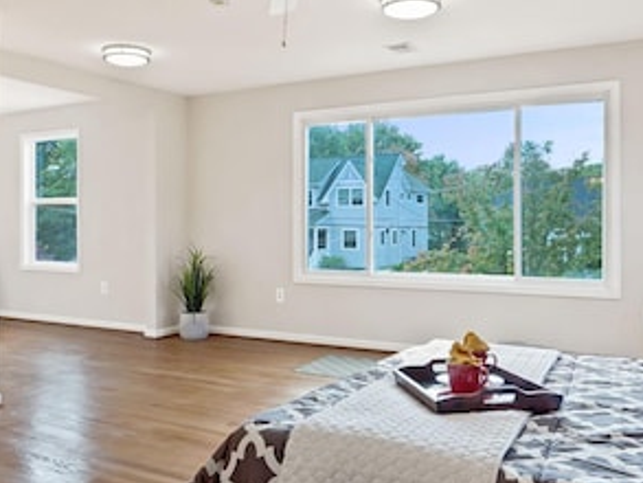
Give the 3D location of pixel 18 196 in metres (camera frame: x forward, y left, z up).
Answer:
(7.04, 3.34, 0.50)

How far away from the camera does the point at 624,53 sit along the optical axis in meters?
4.70

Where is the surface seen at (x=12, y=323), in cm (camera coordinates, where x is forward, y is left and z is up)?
(674, 326, -86)

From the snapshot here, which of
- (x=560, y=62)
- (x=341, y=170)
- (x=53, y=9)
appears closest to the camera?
(x=53, y=9)

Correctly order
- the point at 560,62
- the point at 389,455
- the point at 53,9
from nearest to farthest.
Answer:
1. the point at 389,455
2. the point at 53,9
3. the point at 560,62

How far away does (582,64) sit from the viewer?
15.8 feet

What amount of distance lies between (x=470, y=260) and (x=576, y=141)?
118 centimetres

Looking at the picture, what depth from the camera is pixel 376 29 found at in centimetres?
429

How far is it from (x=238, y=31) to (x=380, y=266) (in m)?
2.40

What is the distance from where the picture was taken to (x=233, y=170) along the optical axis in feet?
20.4

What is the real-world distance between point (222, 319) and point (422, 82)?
2853mm

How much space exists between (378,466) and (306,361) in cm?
368

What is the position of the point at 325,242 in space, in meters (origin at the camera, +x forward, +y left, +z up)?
(5.91, -0.02, 0.00)

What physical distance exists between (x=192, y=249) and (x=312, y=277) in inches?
52.5

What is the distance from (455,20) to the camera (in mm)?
4124

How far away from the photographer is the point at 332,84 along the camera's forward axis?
5.74 metres

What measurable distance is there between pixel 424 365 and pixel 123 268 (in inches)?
187

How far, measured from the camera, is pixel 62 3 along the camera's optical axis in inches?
142

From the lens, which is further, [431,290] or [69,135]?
[69,135]

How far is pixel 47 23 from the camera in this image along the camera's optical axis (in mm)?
3972

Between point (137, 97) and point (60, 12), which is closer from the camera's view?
point (60, 12)

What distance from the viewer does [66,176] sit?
6809mm

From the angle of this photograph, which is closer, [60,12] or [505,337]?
[60,12]
